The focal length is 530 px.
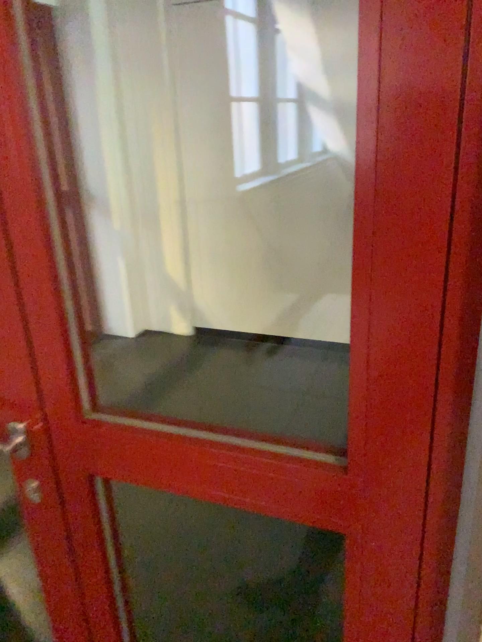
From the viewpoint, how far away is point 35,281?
0.74 m

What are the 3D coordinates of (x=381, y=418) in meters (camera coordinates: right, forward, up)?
(0.16, 0.61, -0.12)

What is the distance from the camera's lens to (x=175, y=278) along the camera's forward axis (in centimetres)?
386

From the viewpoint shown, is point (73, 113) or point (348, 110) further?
point (73, 113)

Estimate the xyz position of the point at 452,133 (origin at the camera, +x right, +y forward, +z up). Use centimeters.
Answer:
(19, 48, 16)

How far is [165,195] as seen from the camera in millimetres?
3656

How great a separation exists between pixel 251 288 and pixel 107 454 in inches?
115

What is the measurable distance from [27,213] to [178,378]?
2654mm

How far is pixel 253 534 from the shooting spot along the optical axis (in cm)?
206

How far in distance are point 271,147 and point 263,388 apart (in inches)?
57.9

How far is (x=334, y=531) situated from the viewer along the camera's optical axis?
2.32ft

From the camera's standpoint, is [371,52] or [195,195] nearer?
[371,52]

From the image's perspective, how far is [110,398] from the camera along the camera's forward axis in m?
3.12

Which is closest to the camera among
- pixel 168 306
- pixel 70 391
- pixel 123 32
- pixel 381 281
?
pixel 381 281

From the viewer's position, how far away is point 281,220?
3.43 metres

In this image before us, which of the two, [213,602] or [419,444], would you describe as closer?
[419,444]

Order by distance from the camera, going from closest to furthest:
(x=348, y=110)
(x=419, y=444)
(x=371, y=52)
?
(x=371, y=52), (x=419, y=444), (x=348, y=110)

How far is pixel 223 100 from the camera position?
3.29 meters

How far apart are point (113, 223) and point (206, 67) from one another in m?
1.21

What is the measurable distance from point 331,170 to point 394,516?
280 centimetres

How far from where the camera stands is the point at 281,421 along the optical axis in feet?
9.03

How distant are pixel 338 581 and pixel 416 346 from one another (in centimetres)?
154

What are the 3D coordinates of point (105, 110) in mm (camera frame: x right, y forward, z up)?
(-871, 3451, 1320)
